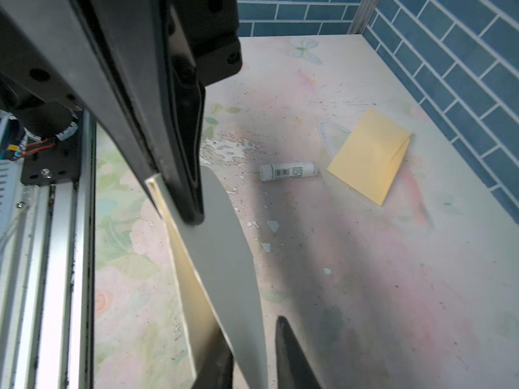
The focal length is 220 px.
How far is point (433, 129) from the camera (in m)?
0.504
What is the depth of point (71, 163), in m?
0.332
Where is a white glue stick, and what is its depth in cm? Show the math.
Pixel: (288, 170)
Opposite edges: (259, 173), (318, 167)
Size in pixels = √((318 - 259)² + (173 - 167)²) = 59 px
True size ≈ 10.4 cm
Depth = focal length × true size / size in pixels = 220 × 10.4 / 59 = 38.8 cm
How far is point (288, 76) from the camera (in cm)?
51.8
